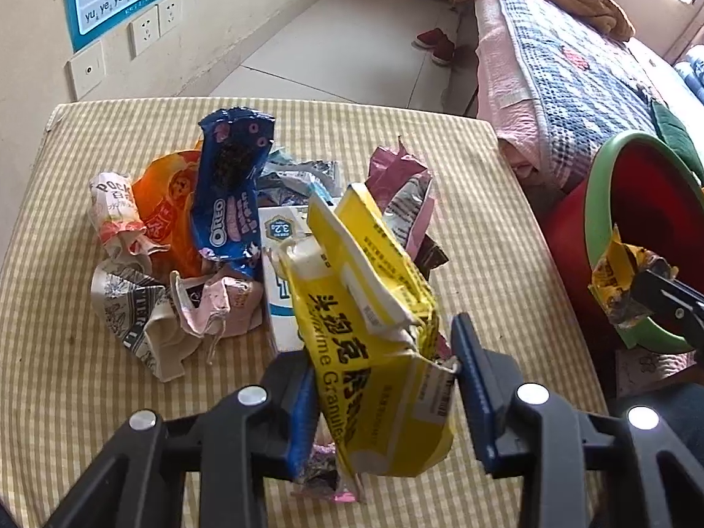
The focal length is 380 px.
Would the yellow medicine packet at column 364, row 304 need a longer hook than the blue Oreo wrapper to pull it in to the camera?
=> No
Were the yellow medicine packet at column 364, row 304 swapped with the blue Oreo wrapper, would the yellow medicine packet at column 364, row 304 move toward the right side of the frame?
=> No
Would it be false to say the yellow medicine packet at column 364, row 304 is to the left of the blue Oreo wrapper from the camera's view?
=> Yes
By the rule that equal-sized things look smaller with distance, which of two equal-sized objects at these positions would seem largest, the blue Oreo wrapper or the yellow medicine packet at column 364, row 304?
=> The yellow medicine packet
Suppose the image is mirrored across its horizontal midline. Is the orange bag at column 166, row 188 then left or right of centre?
=> Left
